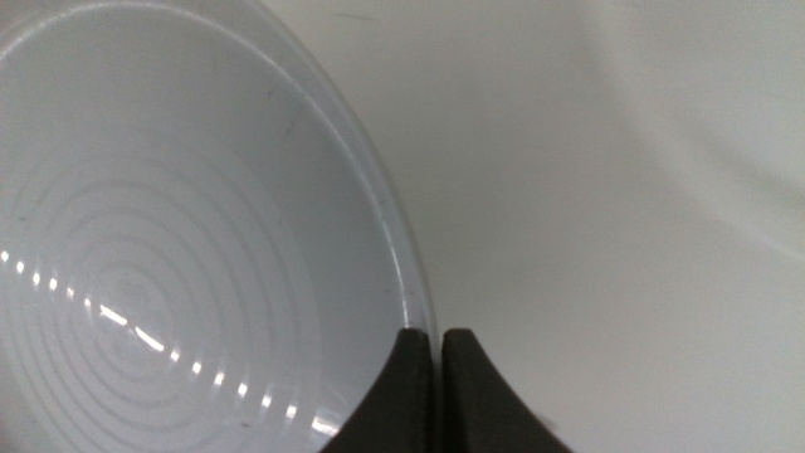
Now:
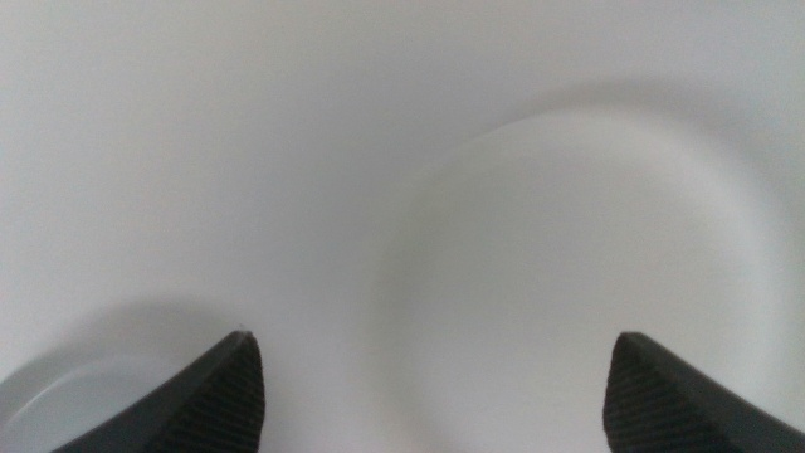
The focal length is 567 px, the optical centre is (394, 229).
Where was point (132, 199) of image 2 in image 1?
out of view
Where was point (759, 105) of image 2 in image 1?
out of view
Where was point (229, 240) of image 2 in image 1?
out of view
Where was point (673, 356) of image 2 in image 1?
on the gripper
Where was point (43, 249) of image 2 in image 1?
out of view
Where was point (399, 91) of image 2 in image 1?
out of view
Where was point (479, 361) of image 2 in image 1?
[746, 38]
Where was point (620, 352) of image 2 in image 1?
on the gripper
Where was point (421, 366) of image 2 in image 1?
[655, 44]
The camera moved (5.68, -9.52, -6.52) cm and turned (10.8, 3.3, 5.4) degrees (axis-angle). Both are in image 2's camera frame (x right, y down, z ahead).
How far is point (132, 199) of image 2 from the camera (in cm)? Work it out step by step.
Match in image 1: out of view, so can't triangulate
Estimated depth ≈ 30.9 cm
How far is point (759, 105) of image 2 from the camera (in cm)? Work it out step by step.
Match in image 1: out of view, so can't triangulate
Estimated depth ≈ 25.2 cm
